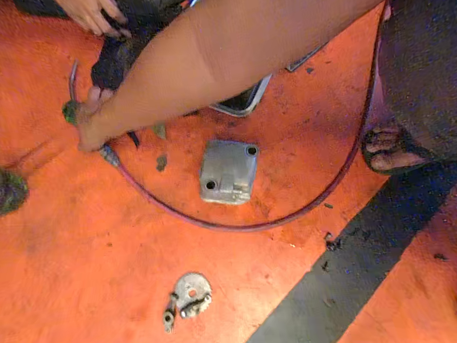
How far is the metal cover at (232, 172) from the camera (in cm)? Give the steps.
Edge pixels: (229, 140), (229, 204)
Actual size ~ 11.9 cm
Size in pixels = 204 - 140 = 64 px
Focal length ~ 230 px
Distance from the camera = focal length * actual size / size in pixels = 230 * 11.9 / 64 = 42.8 cm
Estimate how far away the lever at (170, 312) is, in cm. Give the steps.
Edge pixels: (174, 292), (166, 332)
Actual size ~ 6.4 cm
Size in pixels = sqrt((174 - 166)**2 + (332 - 292)**2) = 41 px
Distance from the camera = focal length * actual size / size in pixels = 230 * 6.4 / 41 = 35.9 cm
